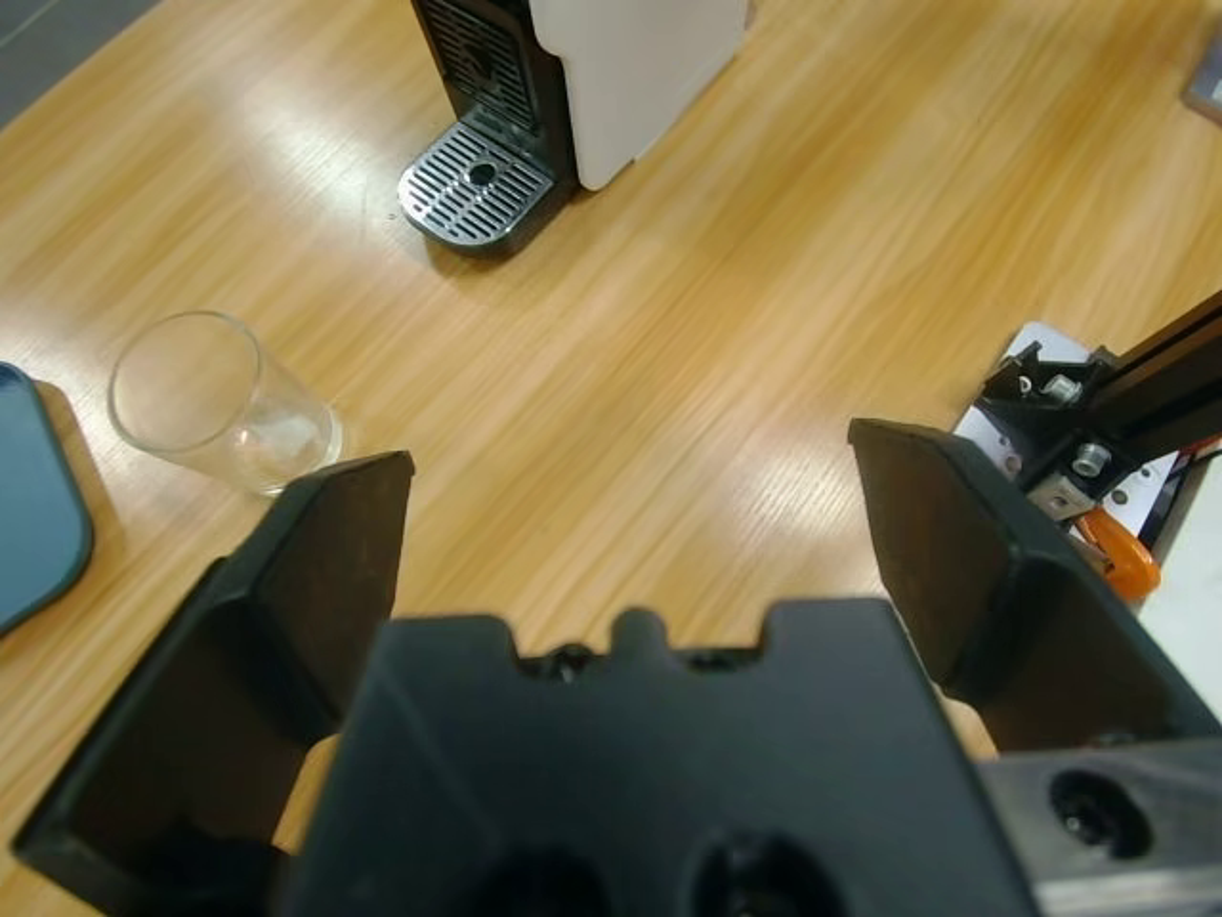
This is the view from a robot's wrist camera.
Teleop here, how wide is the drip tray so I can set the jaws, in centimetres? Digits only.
8.8
